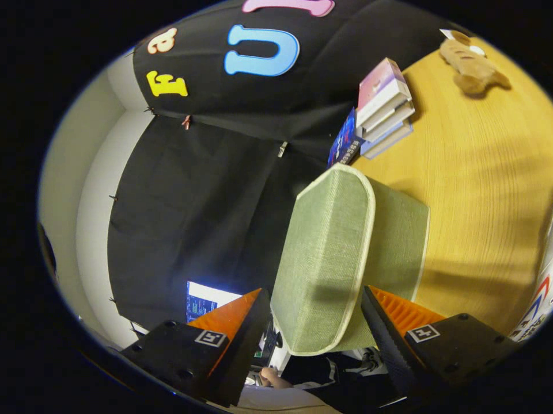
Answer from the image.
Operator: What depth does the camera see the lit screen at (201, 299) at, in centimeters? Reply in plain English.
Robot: The camera is separated from the lit screen at (201, 299) by 88.2 centimeters.
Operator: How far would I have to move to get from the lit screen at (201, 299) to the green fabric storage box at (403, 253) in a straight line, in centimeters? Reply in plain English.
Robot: As the crow flies, the lit screen at (201, 299) to the green fabric storage box at (403, 253) is 104.4 centimeters.
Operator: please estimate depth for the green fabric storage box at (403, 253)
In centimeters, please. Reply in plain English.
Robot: The camera is separated from the green fabric storage box at (403, 253) by 20.0 centimeters.
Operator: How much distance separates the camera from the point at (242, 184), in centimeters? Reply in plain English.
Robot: From the viewpoint of this photo, the point at (242, 184) is 112.0 centimeters away.
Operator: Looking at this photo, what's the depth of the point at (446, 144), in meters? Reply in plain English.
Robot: The point at (446, 144) sits 0.200 meters from the camera.
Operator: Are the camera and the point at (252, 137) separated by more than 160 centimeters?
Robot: No
